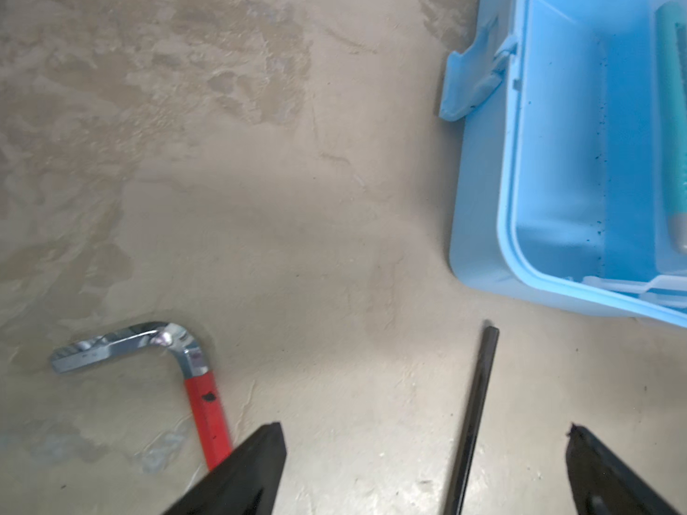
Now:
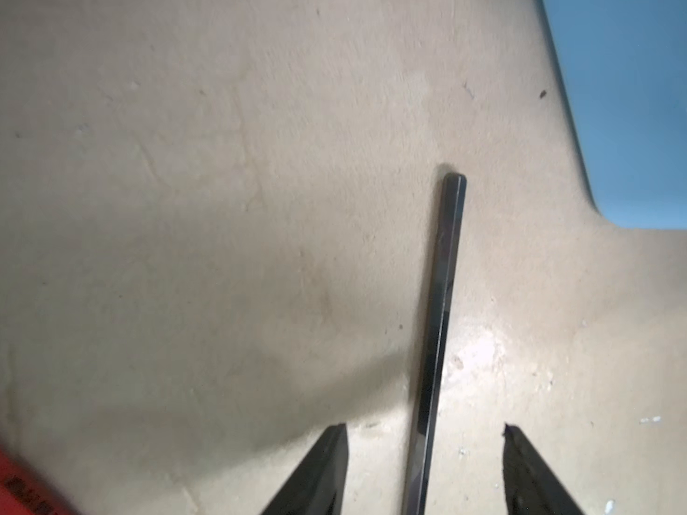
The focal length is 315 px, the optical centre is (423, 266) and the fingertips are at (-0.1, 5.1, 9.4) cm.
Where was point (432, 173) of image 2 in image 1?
[480, 324]
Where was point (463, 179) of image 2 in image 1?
[497, 331]
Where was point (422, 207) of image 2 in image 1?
[472, 343]
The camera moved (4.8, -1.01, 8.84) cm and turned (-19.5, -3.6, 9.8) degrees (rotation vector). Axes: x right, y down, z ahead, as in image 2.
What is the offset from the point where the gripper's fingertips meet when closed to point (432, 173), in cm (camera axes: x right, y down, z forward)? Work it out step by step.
Match in image 1: (480, 324)
Lens distortion: small
Corrected for the turn = (480, 324) rotated by (19.5, 3.6, -9.8) degrees = (501, 204)
Parallax in x = 501 - 432 = 69 px
Pixels from centre = 501 - 423 = 78 px
Depth = (focal length * move right - pixels from centre * move ahead) / parallax = (315 * 4.8 - 78 * 8.84) / 69 = (1512 - 689.52) / 69 = 822.48 / 69 = 11.9 cm
Right of the camera ~ 0.3 cm
Down from the camera ~ -3.3 cm
Offset = (right, down, depth) - fingertips = (0.3, -3.3, 11.9) - (-0.1, 5.1, 9.4) = (0.4, -8.4, 2.5) cm
Between the fingers? no
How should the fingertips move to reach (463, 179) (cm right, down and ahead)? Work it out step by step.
Match in image 1: (497, 331)
Lens distortion: small
Corrected for the turn = (497, 331) rotated by (19.5, 3.6, -9.8) degrees = (519, 208)
Parallax in x = 519 - 463 = 56 px
Pixels from centre = 519 - 423 = 96 px
Depth = (focal length * move right - pixels from centre * move ahead) / parallax = (315 * 4.8 - 96 * 8.84) / 56 = (1512 - 848.64) / 56 = 663.36 / 56 = 11.8 cm
Right of the camera ~ 1.5 cm
Down from the camera ~ -3.0 cm
Offset = (right, down, depth) - fingertips = (1.5, -3.0, 11.8) - (-0.1, 5.1, 9.4) = (1.6, -8.1, 2.4) cm
Between the fingers? no
